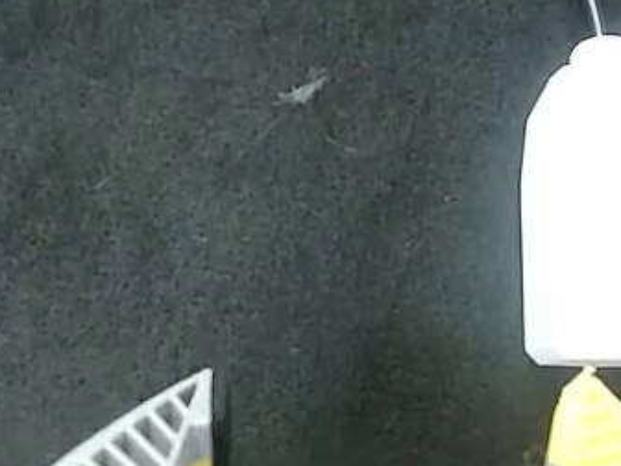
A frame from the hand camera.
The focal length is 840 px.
**Question:** Judging by depth only, is the spot at (x=559, y=239) nearer to the viewer than the spot at (x=97, y=80)?
**Answer:** Yes.

**Question:** Judging by depth only, is the spot at (x=605, y=148) nearer to the viewer than the spot at (x=165, y=331)?
**Answer:** Yes.

**Question:** Judging by depth only, is the spot at (x=372, y=13) nearer to the viewer than the spot at (x=620, y=172)?
**Answer:** No.

**Question:** What's the distance to the spot at (x=342, y=74) from the camera position? Tell me briefly.
**Answer:** Estimated at 0.164 m.

**Question:** How far is the spot at (x=165, y=331) located from the spot at (x=372, y=13)? Tell me briefly.
**Answer:** approx 0.073 m

**Question:** Between the spot at (x=97, y=80) and the spot at (x=605, y=148), what's the distance? Tell me briefly.
**Answer:** Estimated: 0.094 m.

